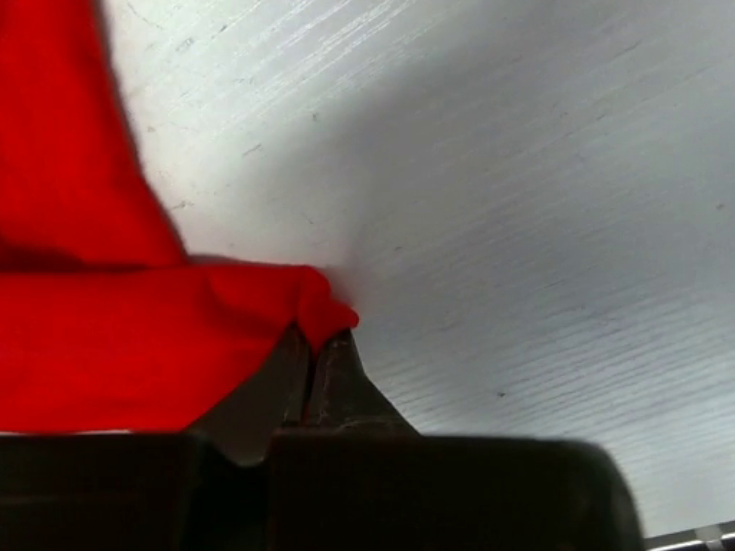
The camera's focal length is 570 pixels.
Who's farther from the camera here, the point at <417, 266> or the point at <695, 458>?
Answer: The point at <695, 458>.
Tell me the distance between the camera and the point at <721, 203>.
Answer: 12.1 cm.
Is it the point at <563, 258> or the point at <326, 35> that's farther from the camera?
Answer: The point at <563, 258>.
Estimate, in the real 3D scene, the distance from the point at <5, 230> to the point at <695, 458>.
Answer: 20.6 cm.
